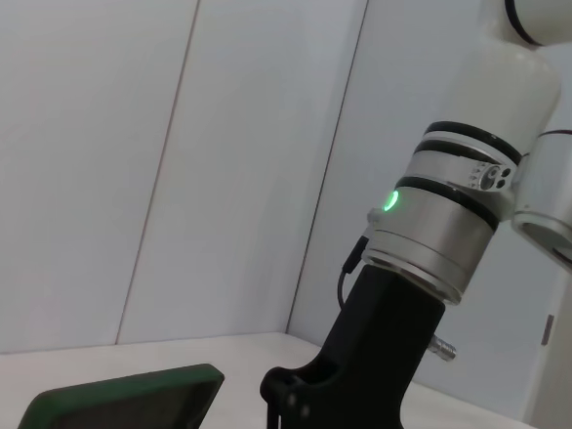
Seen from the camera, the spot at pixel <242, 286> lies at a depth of 87.2 cm.
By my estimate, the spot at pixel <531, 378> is 82.2 cm from the camera.
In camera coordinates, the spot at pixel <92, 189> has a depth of 61.5 cm.
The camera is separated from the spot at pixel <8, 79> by 51.9 cm.
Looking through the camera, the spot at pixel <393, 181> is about 94.6 cm away.
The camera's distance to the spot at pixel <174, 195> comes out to 71.6 cm.
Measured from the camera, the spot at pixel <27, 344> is 59.4 cm away.
